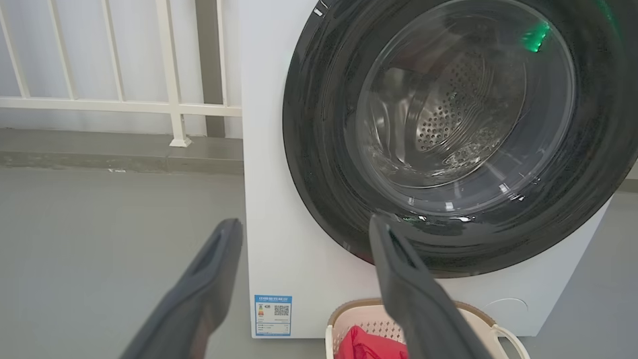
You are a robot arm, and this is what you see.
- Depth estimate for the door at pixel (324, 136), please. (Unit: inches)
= 16.5
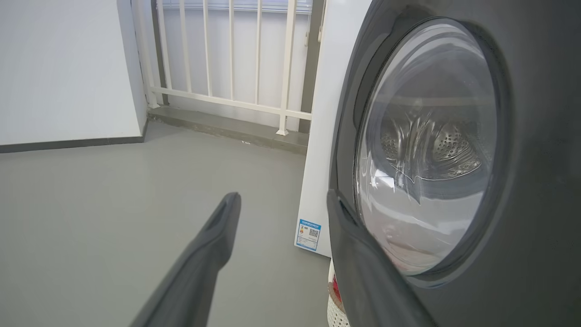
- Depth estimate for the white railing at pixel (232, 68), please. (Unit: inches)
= 48.3
